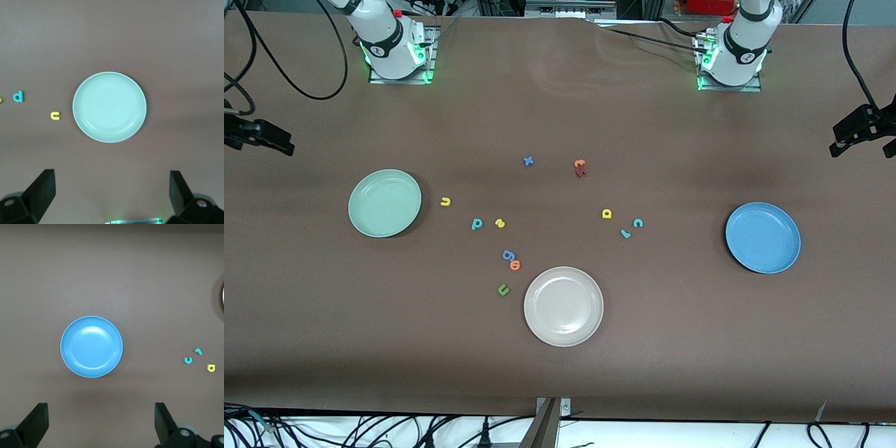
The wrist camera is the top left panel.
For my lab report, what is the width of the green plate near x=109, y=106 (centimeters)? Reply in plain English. Edge to edge, the green plate near x=109, y=106 spans 20.1 centimeters.
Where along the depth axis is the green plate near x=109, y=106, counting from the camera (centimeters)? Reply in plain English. The green plate near x=109, y=106 sits 54.6 centimeters from the camera.
